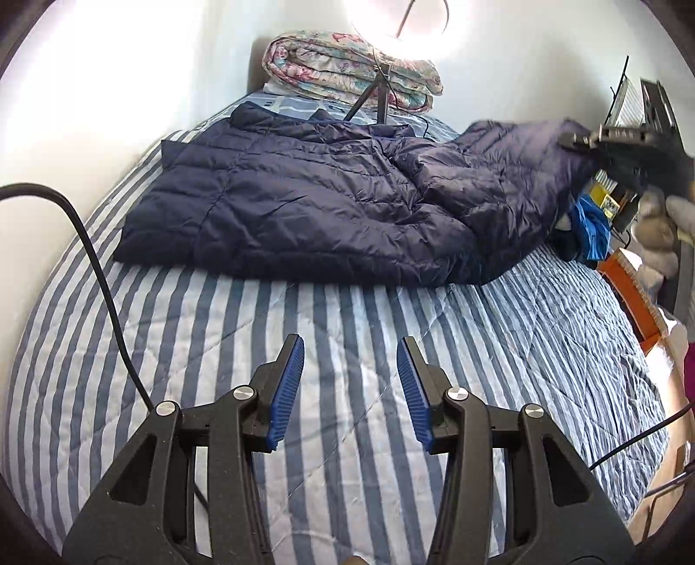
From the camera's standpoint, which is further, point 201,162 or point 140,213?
point 201,162

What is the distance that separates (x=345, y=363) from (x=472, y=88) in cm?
164.1

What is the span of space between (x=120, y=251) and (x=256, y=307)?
0.437 ft

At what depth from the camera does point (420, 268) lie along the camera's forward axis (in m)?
0.21

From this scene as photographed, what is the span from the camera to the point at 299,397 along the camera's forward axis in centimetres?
14.2

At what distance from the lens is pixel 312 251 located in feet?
0.68

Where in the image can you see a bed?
[348, 330]

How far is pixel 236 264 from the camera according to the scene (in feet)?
0.62

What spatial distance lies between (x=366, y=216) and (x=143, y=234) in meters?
0.21

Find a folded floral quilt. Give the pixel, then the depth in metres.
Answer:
(348, 70), 0.822 metres

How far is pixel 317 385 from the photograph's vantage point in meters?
0.15

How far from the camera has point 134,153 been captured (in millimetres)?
283

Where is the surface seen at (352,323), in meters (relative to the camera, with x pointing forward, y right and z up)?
(0.189, 0.004, -0.034)

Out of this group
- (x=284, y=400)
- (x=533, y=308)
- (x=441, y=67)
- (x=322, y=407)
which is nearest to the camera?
(x=284, y=400)

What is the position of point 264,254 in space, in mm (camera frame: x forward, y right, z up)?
(201, -64, 16)

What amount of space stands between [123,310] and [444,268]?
25.9cm

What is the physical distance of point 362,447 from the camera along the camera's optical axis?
0.421ft

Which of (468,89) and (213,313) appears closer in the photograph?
(213,313)

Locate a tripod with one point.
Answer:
[382, 106]

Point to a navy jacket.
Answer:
(304, 209)

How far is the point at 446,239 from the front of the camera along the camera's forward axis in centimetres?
21.0
